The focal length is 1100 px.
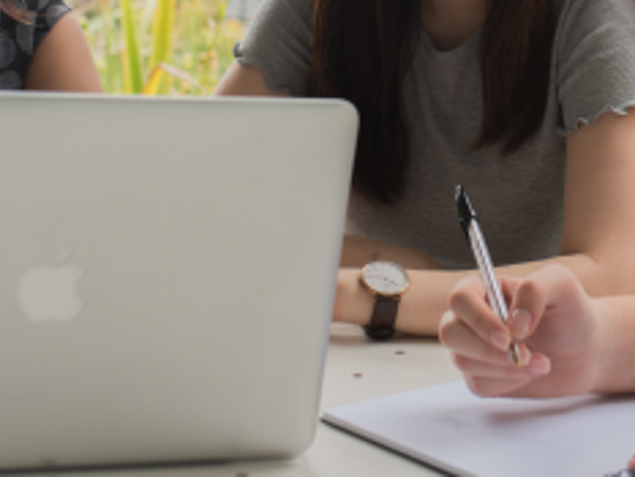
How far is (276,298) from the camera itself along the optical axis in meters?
0.64

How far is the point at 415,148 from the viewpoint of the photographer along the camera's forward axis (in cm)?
158

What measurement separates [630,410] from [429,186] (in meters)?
0.75

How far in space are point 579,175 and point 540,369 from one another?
570 millimetres

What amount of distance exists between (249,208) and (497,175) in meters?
0.95

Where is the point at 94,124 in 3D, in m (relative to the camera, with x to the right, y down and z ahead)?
(-0.12, -0.06, 0.58)

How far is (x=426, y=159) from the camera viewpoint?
1.57 metres

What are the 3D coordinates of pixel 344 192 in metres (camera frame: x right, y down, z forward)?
(0.02, -0.03, 0.63)

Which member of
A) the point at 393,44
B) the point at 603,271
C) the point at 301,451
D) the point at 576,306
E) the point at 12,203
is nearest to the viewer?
the point at 12,203

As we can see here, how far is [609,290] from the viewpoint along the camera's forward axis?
4.11 feet

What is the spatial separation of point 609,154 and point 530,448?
651 mm

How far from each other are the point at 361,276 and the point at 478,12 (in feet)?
2.06

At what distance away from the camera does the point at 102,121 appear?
58cm

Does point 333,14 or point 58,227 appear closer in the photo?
point 58,227

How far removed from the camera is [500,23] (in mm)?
1475

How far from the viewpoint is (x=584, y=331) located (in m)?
0.86

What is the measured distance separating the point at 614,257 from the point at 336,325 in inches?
14.2

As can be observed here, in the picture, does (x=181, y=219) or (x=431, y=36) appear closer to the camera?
(x=181, y=219)

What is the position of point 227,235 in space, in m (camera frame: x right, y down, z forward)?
(-0.05, 0.00, 0.62)

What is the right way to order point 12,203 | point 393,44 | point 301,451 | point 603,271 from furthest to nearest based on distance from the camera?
point 393,44 → point 603,271 → point 301,451 → point 12,203

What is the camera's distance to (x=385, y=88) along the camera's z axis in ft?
5.10

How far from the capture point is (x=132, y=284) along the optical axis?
24.5 inches

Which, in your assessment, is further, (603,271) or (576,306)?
(603,271)
